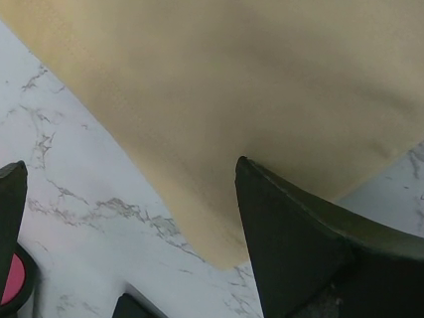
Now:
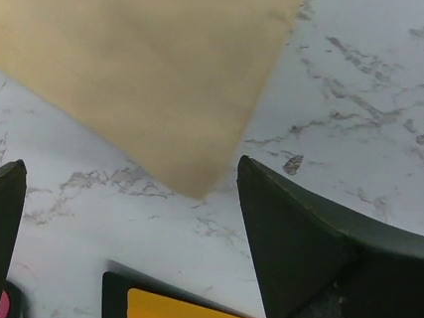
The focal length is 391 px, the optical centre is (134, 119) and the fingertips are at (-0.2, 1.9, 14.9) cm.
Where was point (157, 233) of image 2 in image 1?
[185, 286]
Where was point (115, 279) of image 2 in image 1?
[132, 304]
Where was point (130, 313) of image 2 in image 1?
out of view
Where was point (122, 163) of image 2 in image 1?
[166, 213]
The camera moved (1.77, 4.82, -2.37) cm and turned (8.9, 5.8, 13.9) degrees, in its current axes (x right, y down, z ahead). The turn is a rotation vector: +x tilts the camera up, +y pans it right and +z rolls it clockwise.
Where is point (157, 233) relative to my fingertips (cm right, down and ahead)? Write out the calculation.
Same point in image 1: (185, 286)
Lens distortion: small
With the camera's turn undone = (185, 286) rotated by (-8.9, -5.8, -13.9) degrees = (197, 346)
Shift in y = 346 − 233 = 113 px
Pixels from centre = 346 − 119 = 227 px
Depth = (focal length × move down − pixels from centre × move ahead) ÷ shift = (391 × 4.82 − 227 × (-2.37)) ÷ 113 = (1884.62 − (-537.99)) ÷ 113 = 2422.61 ÷ 113 = 21.4 cm
Right of the camera = (x − centre x) × depth ÷ focal length = (157 − 134) × 21.4 ÷ 391 = 1.3 cm
Down from the camera = (y − centre y) × depth ÷ focal length = (233 − 119) × 21.4 ÷ 391 = 6.2 cm
From the fingertips = (right, down, depth) − fingertips = (1.3, 6.2, 21.4) − (-0.2, 1.9, 14.9) = (1.5, 4.3, 6.5) cm
Between the fingers? no
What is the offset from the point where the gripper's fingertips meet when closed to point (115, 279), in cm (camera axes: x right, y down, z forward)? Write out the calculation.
Same point in image 1: (132, 304)
Lens distortion: small
With the camera's turn undone = (132, 304) rotated by (-8.9, -5.8, -13.9) degrees = (147, 384)
Shift in y = 384 − 279 = 105 px
Pixels from centre = 384 − 119 = 265 px
Depth = (focal length × move down − pixels from centre × move ahead) ÷ shift = (391 × 4.82 − 265 × (-2.37)) ÷ 105 = (1884.62 − (-628.05)) ÷ 105 = 2512.67 ÷ 105 = 23.9 cm
Right of the camera = (x − centre x) × depth ÷ focal length = (115 − 134) × 23.9 ÷ 391 = -1.2 cm
Down from the camera = (y − centre y) × depth ÷ focal length = (279 − 119) × 23.9 ÷ 391 = 9.8 cm
From the fingertips = (right, down, depth) − fingertips = (-1.2, 9.8, 23.9) − (-0.2, 1.9, 14.9) = (-1.0, 7.9, 9.0) cm
Between the fingers? no
